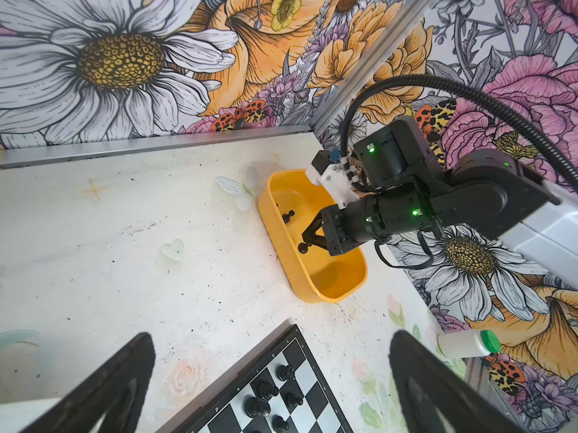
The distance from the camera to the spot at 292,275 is 0.433 metres.
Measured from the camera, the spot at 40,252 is 0.270 metres away.
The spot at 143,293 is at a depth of 0.313 metres.
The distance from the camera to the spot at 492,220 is 0.245 metres.
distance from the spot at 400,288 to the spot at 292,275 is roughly 0.349 metres
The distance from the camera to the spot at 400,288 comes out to 0.638 metres.
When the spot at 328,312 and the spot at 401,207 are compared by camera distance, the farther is the spot at 328,312.
